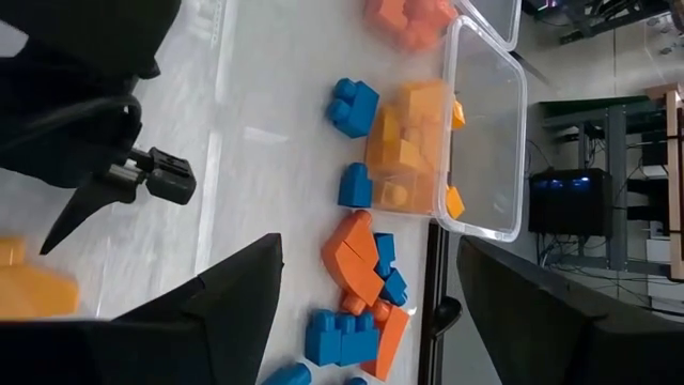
From where this photo was taken, how far away is the spot at (574, 86) (inches)? 128.8 inches
Who is nearer to the camera, the spot at (65, 31) or the spot at (354, 114)? The spot at (65, 31)
Need to know how much deeper the spot at (635, 247) is than the spot at (149, 19). Answer in inches. 94.1 inches
Say the depth of the spot at (568, 99). Answer in inches. 125.3 inches
Distance of the spot at (210, 144) from the lens (inches)? 14.3 inches
Estimate the distance that separates the spot at (65, 31) and the spot at (568, 99). Answer in inches. 151.2 inches
